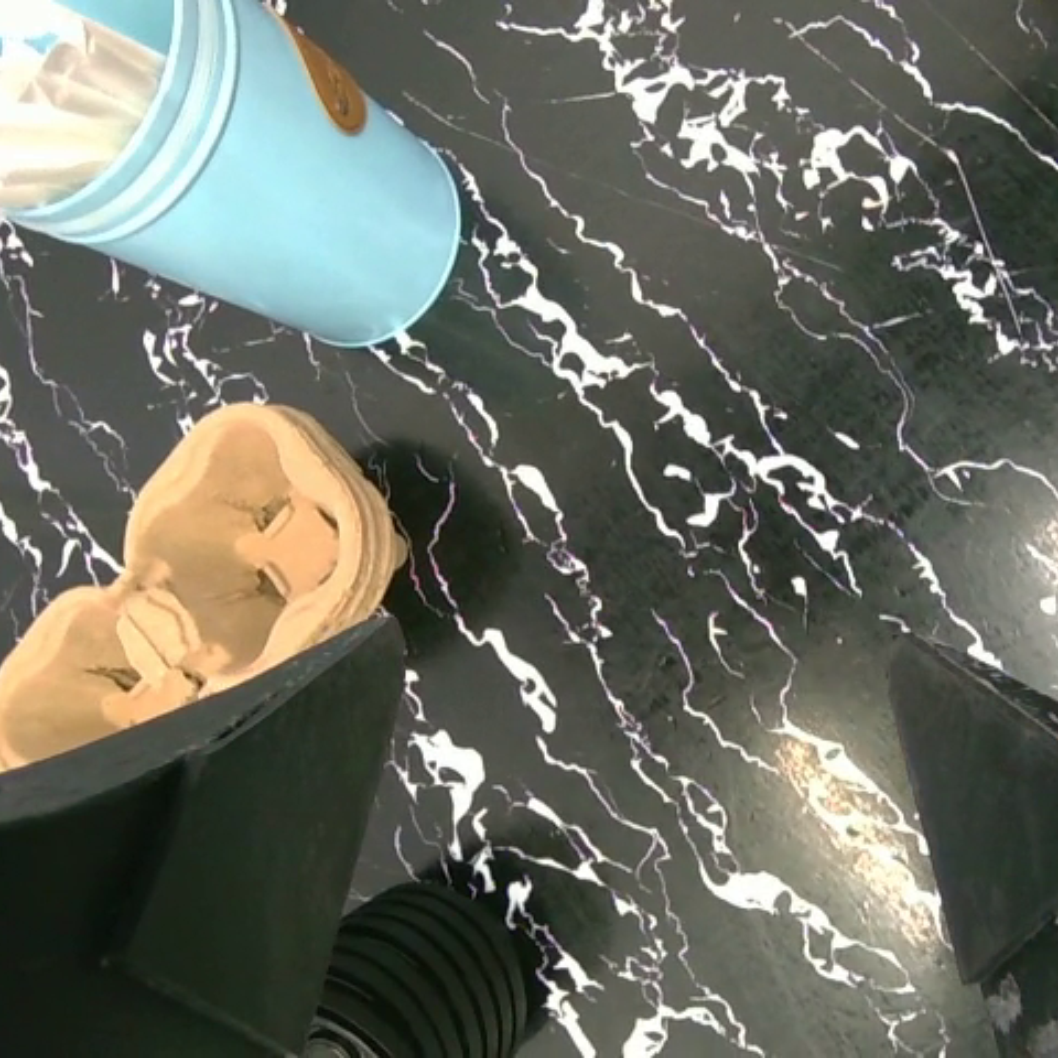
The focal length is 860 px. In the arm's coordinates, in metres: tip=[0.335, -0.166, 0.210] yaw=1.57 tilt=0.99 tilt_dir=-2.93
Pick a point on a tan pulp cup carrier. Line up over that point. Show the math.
Tan pulp cup carrier: pixel (199, 574)
Spot straight below the gripper: (801, 629)
Offset right in the image ≈ -0.252 m
Offset up in the image ≈ 0.020 m
Image right, in the arm's axes = (cos(yaw), sin(yaw)) = (cos(1.57), sin(1.57)) = (0.001, 1.000)
Image up, in the arm's axes = (-sin(yaw), cos(yaw)) = (-1.000, 0.001)
Move = offset right · image right + offset up · image up = -0.252 · (0.001, 1.000) + 0.020 · (-1.000, 0.001) = (-0.020, -0.252) m
New position = tip + move = (0.335, -0.166) + (-0.020, -0.252) = (0.315, -0.418) m
Length of the move = √((-0.020)² + (-0.252)²) = 0.253 m
Already lined up (within 0.02 m)? 0.253 ≥ 0.02, so no
